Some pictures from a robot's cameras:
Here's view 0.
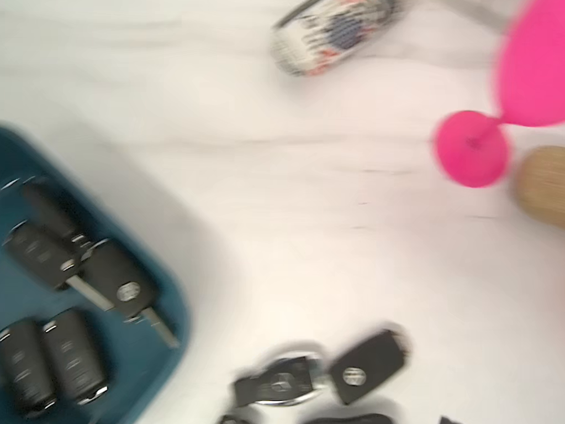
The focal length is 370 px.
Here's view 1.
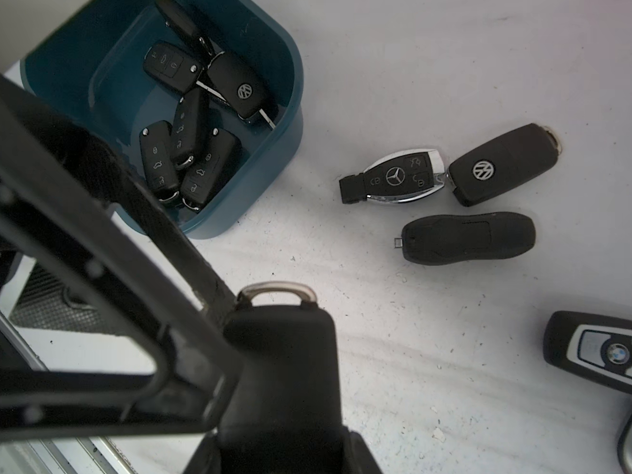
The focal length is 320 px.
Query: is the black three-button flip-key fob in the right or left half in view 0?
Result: right
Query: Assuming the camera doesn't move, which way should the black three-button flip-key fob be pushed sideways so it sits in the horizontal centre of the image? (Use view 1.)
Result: right
